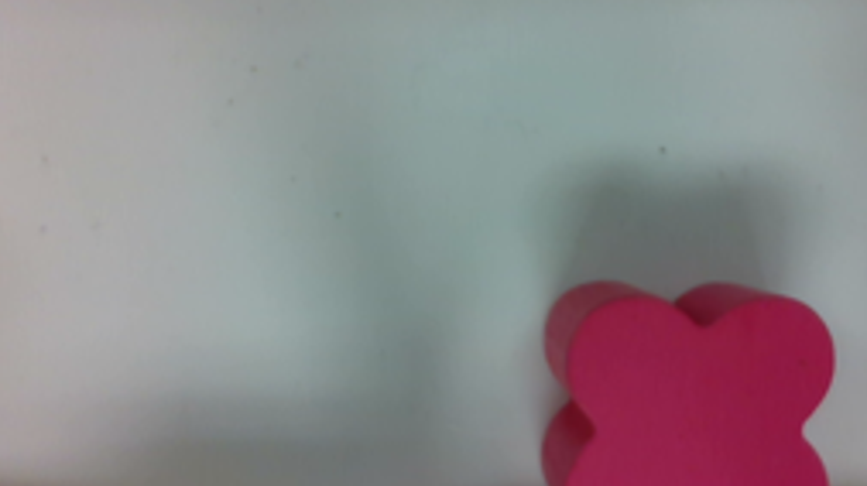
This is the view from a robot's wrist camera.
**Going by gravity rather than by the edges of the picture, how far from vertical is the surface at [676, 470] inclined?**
90°.

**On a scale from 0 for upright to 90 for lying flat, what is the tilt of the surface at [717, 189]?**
90°.

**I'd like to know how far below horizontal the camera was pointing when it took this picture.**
87°.

